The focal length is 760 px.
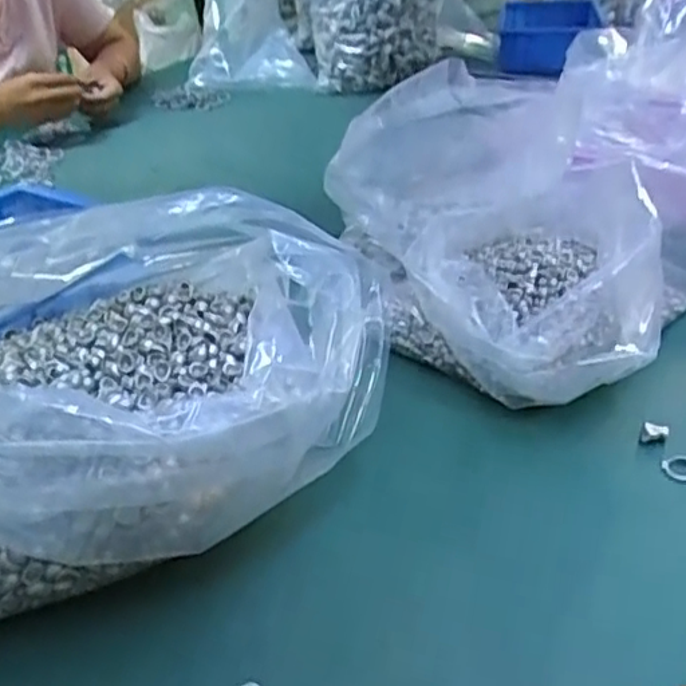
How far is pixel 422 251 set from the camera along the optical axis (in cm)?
57.6

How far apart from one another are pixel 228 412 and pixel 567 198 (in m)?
0.339

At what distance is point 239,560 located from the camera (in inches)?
16.66

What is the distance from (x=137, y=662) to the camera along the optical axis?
1.248 ft

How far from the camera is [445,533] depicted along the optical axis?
1.493 ft

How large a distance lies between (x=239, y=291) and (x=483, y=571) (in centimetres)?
23.9

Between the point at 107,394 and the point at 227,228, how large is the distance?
4.87 inches

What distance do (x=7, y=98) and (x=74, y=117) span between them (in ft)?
0.438

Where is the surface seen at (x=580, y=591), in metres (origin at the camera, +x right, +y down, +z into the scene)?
(0.133, 0.139, 0.426)

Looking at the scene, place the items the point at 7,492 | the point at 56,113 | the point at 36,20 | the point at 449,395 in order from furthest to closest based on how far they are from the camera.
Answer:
the point at 36,20
the point at 56,113
the point at 449,395
the point at 7,492

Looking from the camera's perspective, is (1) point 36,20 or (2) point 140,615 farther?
(1) point 36,20

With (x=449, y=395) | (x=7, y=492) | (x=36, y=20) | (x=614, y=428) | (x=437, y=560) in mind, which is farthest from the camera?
(x=36, y=20)

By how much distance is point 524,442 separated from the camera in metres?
0.511

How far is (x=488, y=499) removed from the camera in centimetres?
47.7

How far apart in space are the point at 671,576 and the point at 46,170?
886 millimetres

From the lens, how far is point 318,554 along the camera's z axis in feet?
1.423

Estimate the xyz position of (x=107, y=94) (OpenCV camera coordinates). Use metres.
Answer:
(-0.351, -0.371, 1.131)

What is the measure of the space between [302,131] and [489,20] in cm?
36.6

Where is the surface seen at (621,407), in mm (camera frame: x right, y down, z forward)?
(188, 44, 509)

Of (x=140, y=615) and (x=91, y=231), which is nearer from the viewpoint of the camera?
(x=140, y=615)

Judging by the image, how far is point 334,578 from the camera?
1.391 feet

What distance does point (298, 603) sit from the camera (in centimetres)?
41.1

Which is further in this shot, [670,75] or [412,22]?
[412,22]
